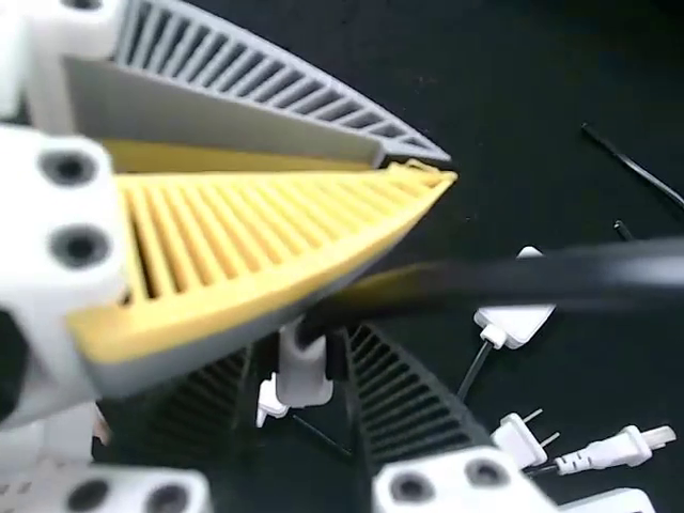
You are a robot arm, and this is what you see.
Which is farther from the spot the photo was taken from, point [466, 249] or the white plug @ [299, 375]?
Point [466, 249].

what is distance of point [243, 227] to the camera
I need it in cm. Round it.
7 centimetres.

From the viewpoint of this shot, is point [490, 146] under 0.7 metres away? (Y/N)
Y.

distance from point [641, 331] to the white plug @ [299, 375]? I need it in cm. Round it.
22 centimetres.

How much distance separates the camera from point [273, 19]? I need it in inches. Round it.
14 inches.

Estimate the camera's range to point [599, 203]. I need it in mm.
297 millimetres.

